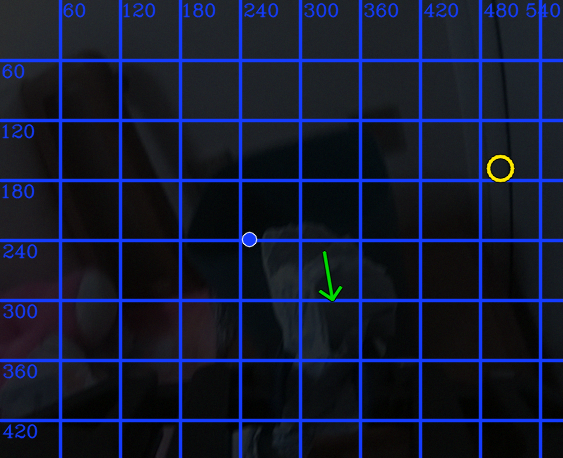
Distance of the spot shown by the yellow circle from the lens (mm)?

662

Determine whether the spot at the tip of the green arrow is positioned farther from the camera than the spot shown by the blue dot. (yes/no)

no

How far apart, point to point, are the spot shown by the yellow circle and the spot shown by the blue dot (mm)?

420

